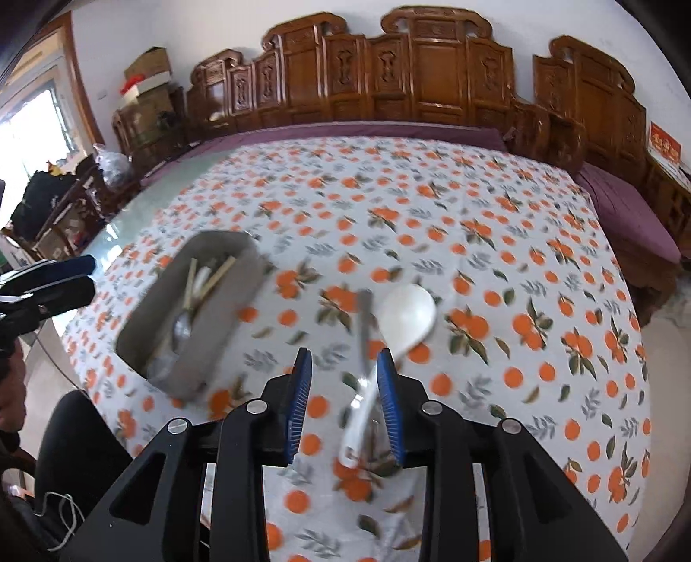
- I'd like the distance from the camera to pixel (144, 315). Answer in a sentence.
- Along the camera's viewing axis, pixel (144, 315) is 26.8 centimeters out.
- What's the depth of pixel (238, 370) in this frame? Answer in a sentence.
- Seen from the camera, pixel (238, 370) lies at a depth of 24.8 centimeters.
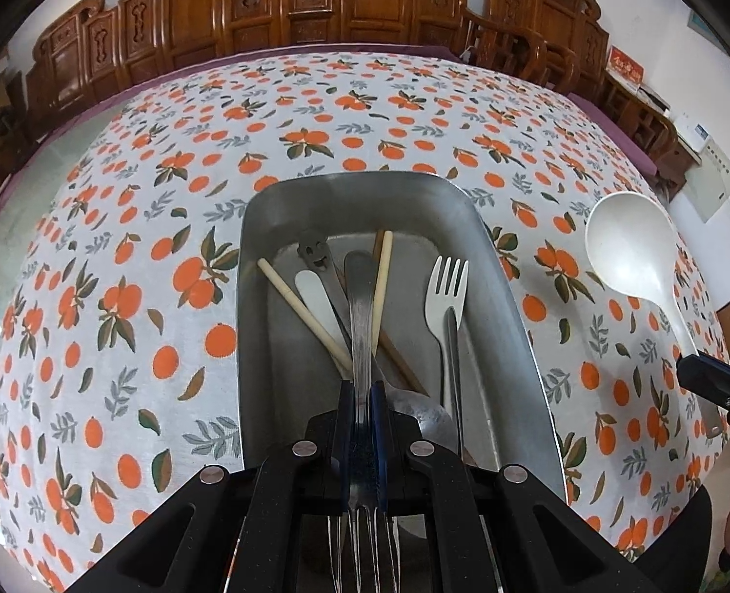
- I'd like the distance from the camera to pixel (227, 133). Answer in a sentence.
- Along the camera's viewing axis, pixel (227, 133) is 26.9 centimeters out.
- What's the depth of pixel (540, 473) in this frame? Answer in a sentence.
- Seen from the camera, pixel (540, 473) lies at a depth of 10.2 centimeters.
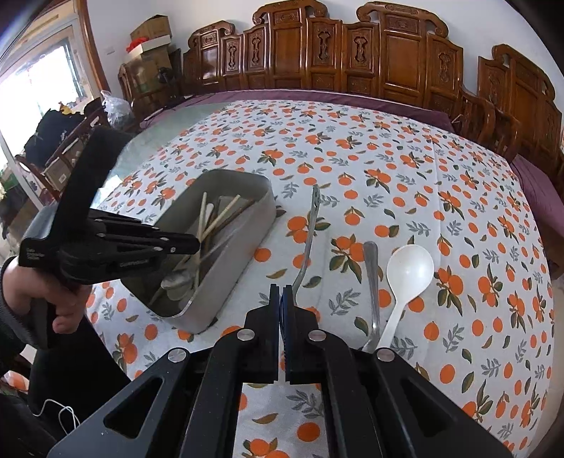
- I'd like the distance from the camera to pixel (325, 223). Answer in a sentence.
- Along the camera's viewing axis, pixel (325, 223) is 28.5 centimeters out.
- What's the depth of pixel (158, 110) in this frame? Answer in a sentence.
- Seen from the camera, pixel (158, 110) lies at a depth of 139.2 centimeters.
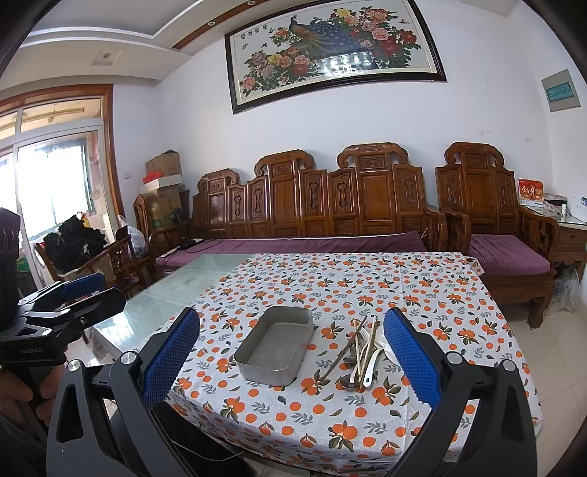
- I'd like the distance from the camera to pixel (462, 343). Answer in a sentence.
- Along the camera's viewing axis, pixel (462, 343) is 36.5 centimeters out.
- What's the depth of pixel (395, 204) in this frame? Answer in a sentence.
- Seen from the camera, pixel (395, 204) lies at a depth of 142.7 centimeters.
